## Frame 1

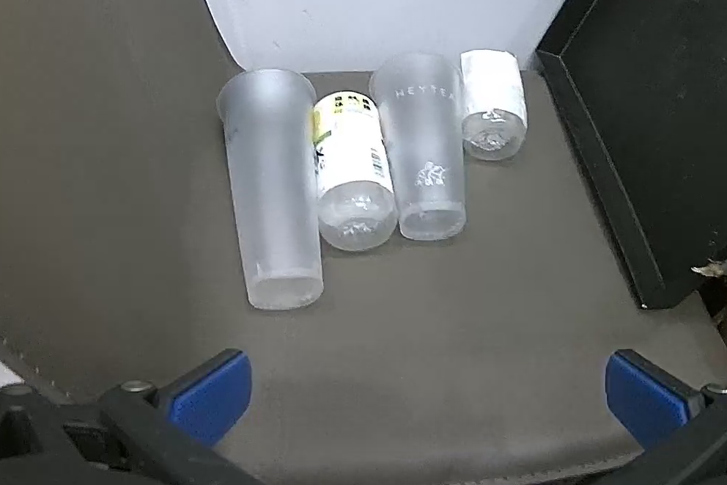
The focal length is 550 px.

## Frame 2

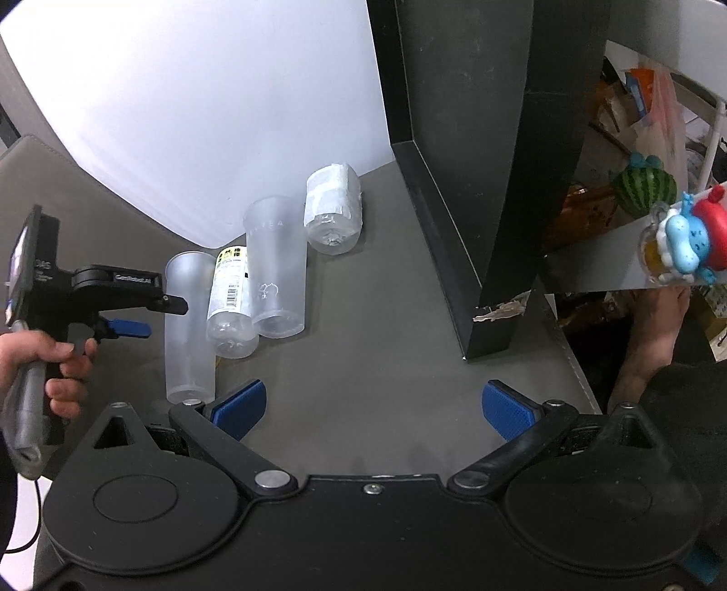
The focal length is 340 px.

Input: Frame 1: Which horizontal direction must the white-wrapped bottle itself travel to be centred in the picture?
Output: left
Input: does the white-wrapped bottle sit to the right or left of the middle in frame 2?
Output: left
